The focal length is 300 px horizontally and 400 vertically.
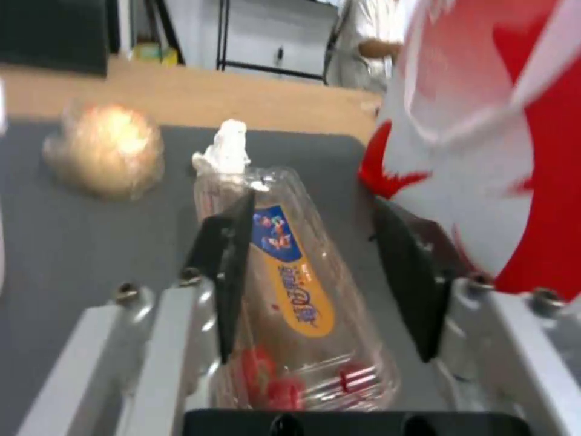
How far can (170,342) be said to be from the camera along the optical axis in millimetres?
65

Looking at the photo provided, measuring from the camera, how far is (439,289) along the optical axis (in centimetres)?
8.2

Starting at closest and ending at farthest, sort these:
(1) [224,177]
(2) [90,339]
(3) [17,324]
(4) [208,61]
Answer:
(2) [90,339] < (3) [17,324] < (1) [224,177] < (4) [208,61]

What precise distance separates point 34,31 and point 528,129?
1.943 feet

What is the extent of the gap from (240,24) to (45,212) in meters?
2.984

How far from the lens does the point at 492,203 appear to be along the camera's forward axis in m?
0.259

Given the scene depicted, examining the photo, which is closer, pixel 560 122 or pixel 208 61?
pixel 560 122

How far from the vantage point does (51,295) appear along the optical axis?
0.660ft

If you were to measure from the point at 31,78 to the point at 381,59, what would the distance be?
1.920 metres

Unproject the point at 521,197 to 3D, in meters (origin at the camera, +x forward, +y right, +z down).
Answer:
(0.239, 0.190, -0.014)

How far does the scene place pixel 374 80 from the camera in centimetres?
199.8

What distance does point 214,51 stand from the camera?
9.261 feet

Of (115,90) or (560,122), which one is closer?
(560,122)

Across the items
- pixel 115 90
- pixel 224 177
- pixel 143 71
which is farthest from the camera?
pixel 143 71

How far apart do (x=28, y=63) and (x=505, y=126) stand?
0.595 metres

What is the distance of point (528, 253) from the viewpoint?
24.7 centimetres

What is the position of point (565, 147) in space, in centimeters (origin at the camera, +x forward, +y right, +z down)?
(21.0, 19.8, -3.9)

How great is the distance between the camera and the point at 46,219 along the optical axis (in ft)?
0.802

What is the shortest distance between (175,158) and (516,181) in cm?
34.5

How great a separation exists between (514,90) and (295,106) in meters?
0.441

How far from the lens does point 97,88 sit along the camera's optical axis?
448 millimetres

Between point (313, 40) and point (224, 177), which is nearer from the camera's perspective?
point (224, 177)

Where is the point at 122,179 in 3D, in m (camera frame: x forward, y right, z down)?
(0.265, -0.151, -0.027)
